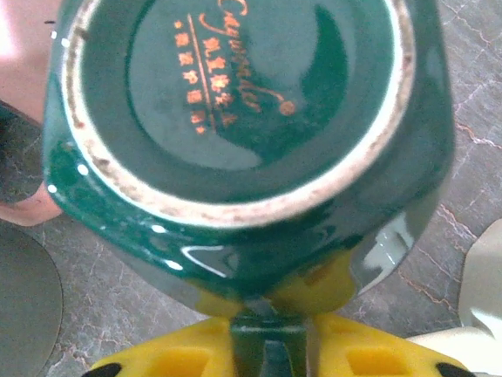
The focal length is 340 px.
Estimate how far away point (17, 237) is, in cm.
16.2
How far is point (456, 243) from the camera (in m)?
0.14
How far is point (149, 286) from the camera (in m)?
0.15
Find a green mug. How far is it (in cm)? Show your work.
Position in the image: (253, 142)
Edges: (44, 154), (452, 154)
Size in the image = 452 − 44 = 408 px
Real size ≈ 6.2 cm
Distance from the camera = focal length × real size / size in the image = 340 × 6.2 / 408 = 5.2 cm
